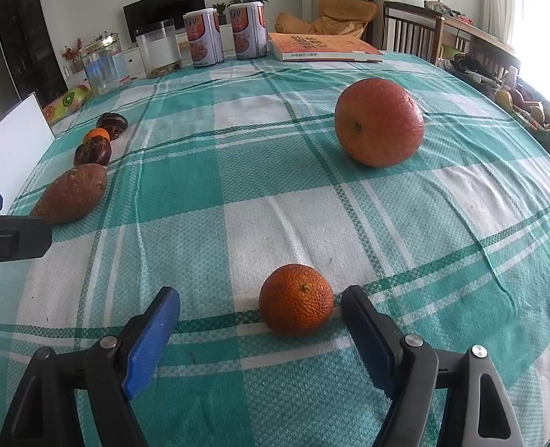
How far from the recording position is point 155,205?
0.556ft

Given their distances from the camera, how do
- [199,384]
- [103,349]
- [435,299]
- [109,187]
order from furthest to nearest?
[109,187] > [435,299] > [199,384] > [103,349]

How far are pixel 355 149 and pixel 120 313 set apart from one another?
18.6cm

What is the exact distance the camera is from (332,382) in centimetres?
9.4

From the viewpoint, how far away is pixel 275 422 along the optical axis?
0.083 meters

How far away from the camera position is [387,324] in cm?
8.2

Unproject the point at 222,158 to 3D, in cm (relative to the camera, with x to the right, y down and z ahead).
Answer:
(-4.3, -5.3, 20.0)

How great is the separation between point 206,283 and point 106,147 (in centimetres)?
18.2

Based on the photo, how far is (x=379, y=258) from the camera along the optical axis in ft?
0.441

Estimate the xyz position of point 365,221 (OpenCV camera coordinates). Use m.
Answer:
(0.057, -0.001, 0.152)

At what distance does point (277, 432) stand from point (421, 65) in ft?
2.133

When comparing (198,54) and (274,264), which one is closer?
(274,264)

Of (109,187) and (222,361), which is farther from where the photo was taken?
(109,187)

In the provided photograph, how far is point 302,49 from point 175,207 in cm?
38.8

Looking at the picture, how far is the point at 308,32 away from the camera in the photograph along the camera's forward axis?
1560 mm

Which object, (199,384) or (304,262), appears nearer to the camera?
(199,384)

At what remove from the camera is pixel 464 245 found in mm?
134

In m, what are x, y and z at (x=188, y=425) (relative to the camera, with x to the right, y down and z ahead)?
(-0.037, 0.089, 0.080)

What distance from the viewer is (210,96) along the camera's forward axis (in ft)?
0.965

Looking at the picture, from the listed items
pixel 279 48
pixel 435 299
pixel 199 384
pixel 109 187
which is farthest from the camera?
pixel 279 48

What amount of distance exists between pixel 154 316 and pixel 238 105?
249 mm

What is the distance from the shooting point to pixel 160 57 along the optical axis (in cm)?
38.3

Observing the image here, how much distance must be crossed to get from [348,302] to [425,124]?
23.8 centimetres
